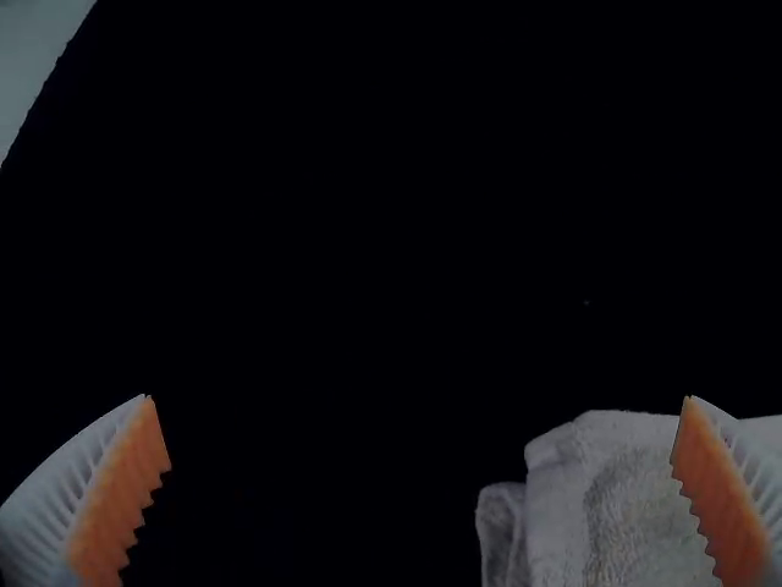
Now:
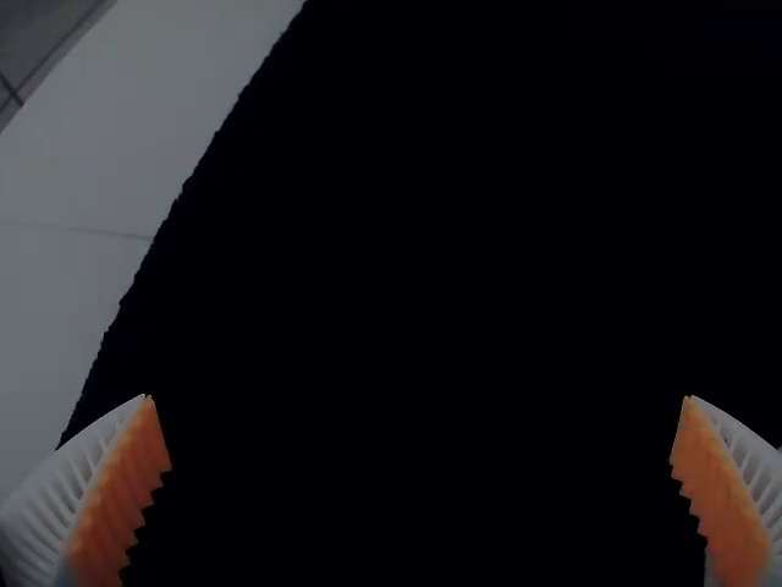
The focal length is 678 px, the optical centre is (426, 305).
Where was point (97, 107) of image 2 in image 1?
out of view
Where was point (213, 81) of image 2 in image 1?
out of view
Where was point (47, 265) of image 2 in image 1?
out of view
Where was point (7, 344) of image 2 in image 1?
out of view
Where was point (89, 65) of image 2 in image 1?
out of view
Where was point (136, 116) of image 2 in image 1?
out of view
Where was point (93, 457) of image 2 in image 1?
on the gripper
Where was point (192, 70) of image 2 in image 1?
out of view
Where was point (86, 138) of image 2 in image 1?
out of view
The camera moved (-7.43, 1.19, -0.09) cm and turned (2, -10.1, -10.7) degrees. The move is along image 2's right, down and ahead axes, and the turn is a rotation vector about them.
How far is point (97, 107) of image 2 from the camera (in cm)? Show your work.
Same point in image 1: out of view, so can't triangulate
Depth ≈ 39.8 cm
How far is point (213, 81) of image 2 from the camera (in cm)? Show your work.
Same point in image 1: out of view, so can't triangulate
Depth ≈ 40.8 cm
